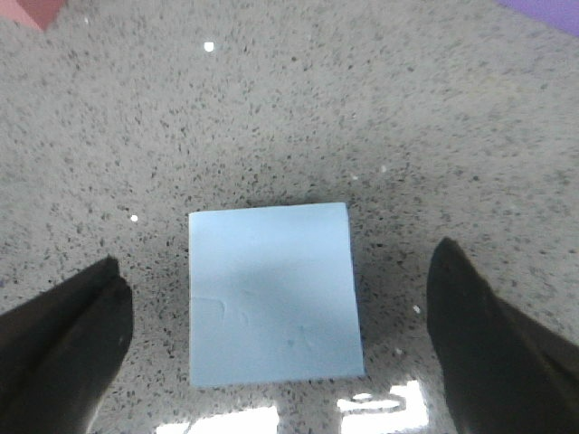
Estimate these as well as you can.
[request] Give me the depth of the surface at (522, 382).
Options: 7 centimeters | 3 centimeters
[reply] 7 centimeters
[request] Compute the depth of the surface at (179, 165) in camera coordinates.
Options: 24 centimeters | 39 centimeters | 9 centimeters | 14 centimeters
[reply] 24 centimeters
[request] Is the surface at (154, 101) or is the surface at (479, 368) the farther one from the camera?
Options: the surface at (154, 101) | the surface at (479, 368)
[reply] the surface at (154, 101)
